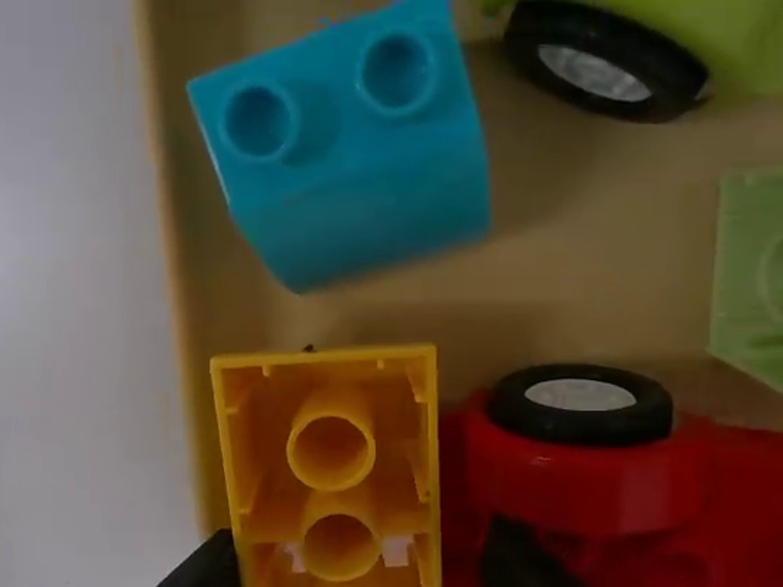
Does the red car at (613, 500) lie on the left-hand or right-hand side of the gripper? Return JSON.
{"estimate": "right"}
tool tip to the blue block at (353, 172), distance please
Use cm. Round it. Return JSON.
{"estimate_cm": 6}
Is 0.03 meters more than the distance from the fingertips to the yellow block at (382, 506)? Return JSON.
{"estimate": true}
